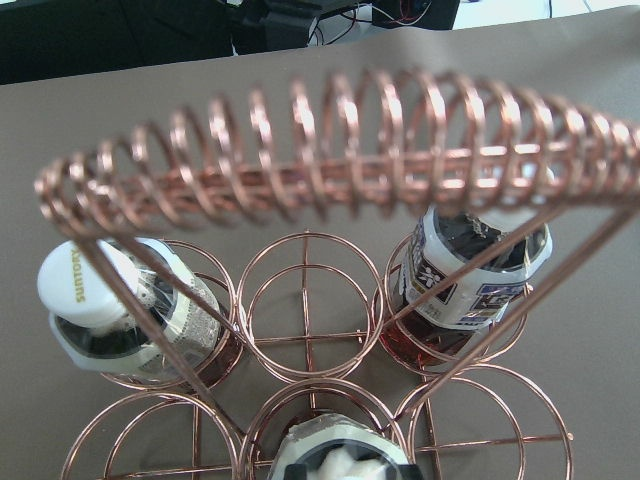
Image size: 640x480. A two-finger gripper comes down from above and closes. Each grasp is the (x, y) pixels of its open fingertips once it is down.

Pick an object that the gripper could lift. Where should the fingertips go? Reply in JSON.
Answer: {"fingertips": [[311, 102], [349, 108]]}

